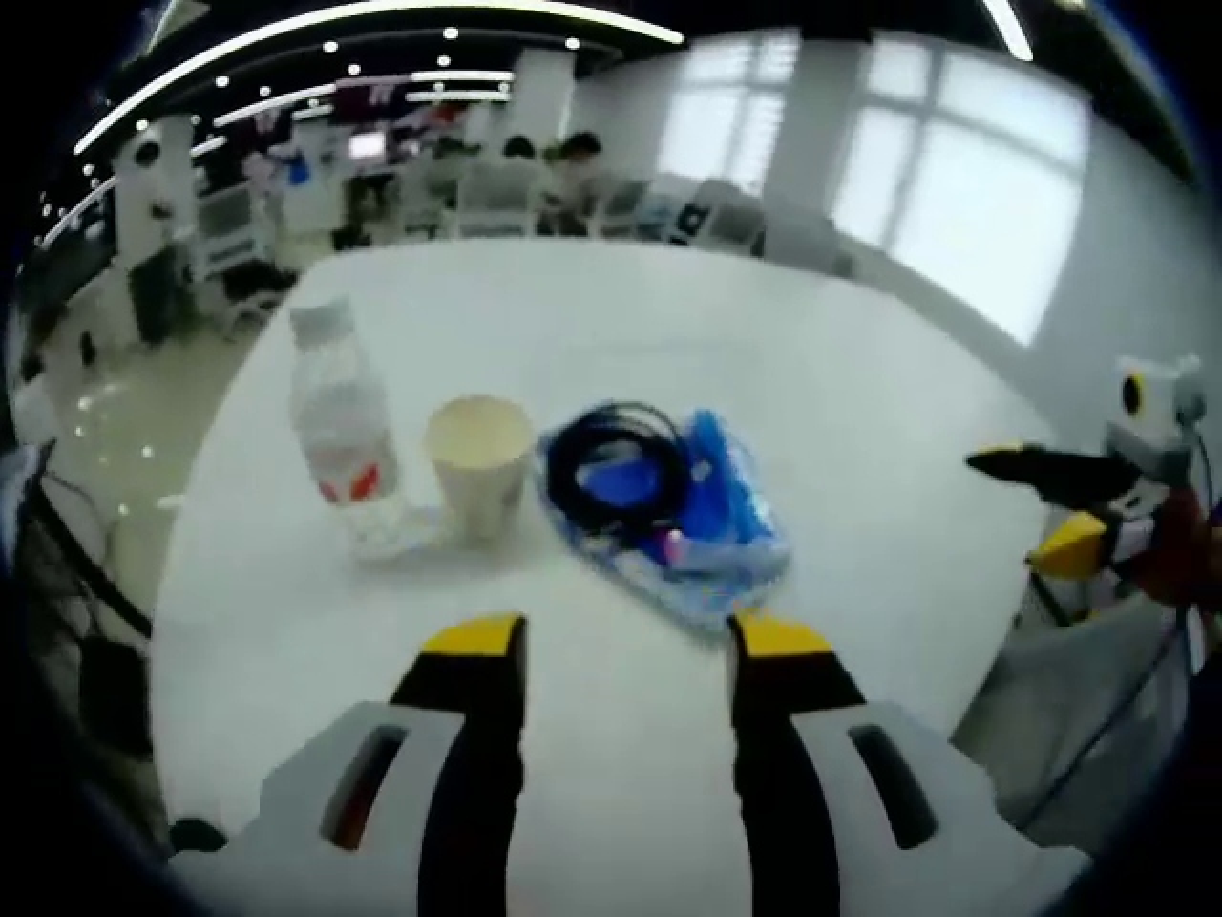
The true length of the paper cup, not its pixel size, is nine centimetres.
